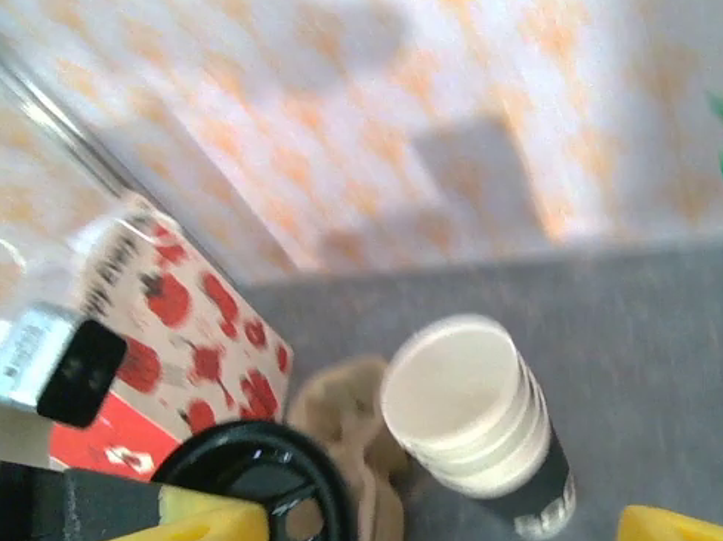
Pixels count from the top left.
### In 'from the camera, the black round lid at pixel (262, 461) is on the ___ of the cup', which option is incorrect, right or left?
Right.

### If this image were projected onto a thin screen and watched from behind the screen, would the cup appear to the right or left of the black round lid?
Left.

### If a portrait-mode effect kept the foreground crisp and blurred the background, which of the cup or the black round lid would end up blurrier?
The cup.

